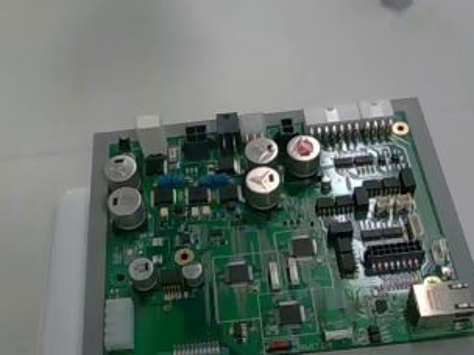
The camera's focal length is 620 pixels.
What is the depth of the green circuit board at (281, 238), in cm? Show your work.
Physical span ≈ 16.9 cm
Endpoints: (106, 255), (438, 223)
Apparent span = √((438 - 106)² + (255 - 223)²) = 334 px
Depth = focal length × physical span / apparent span = 620 × 16.9 / 334 = 31.4 cm
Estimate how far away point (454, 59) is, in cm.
58.3
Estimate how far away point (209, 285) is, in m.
0.30
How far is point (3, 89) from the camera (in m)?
0.61
